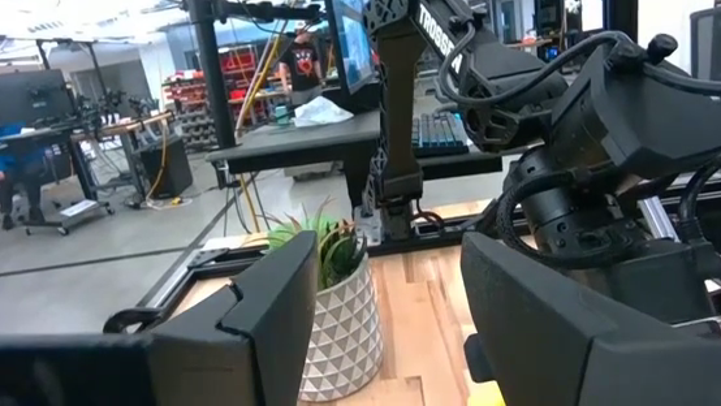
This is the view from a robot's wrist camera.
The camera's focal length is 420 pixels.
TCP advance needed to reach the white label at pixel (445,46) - 11.5 inches
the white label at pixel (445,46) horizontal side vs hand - right
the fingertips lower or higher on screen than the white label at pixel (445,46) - lower
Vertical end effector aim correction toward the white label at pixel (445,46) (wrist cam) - up
